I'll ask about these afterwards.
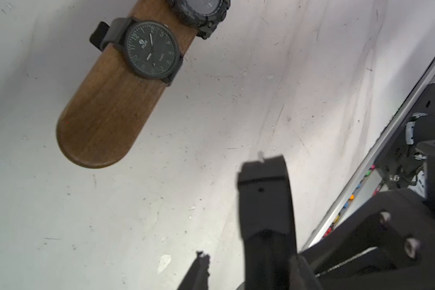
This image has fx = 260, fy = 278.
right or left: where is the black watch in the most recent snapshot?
left
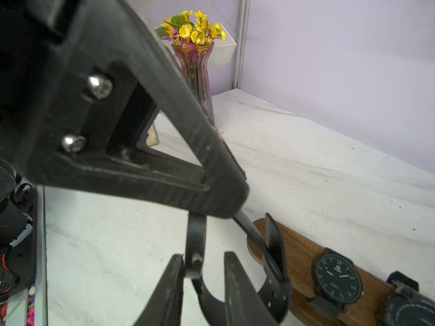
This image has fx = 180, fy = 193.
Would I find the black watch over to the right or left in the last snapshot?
right
